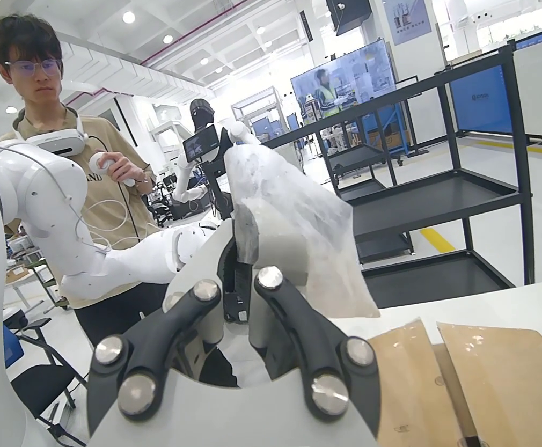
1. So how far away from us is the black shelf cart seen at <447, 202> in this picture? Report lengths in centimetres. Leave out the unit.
73.8
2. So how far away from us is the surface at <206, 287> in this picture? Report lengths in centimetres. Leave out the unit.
8.4
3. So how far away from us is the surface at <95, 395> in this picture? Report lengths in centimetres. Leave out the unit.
5.9
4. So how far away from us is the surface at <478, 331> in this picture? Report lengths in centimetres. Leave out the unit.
32.7
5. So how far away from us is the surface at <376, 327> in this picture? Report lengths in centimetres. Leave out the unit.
61.6
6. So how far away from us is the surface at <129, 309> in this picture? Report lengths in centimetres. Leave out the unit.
76.9
